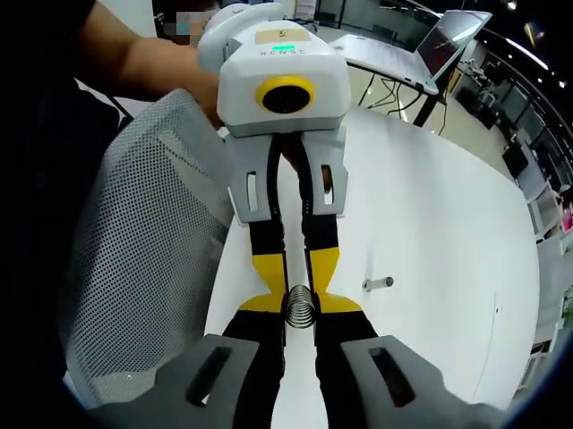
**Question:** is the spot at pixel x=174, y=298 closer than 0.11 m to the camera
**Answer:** no

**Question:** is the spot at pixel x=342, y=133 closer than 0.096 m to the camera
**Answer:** no

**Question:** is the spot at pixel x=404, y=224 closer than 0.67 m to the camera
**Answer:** yes

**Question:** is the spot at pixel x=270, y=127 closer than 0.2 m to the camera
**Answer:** yes

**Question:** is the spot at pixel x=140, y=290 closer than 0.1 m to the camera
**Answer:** no

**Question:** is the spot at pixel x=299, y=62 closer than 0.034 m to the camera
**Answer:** no

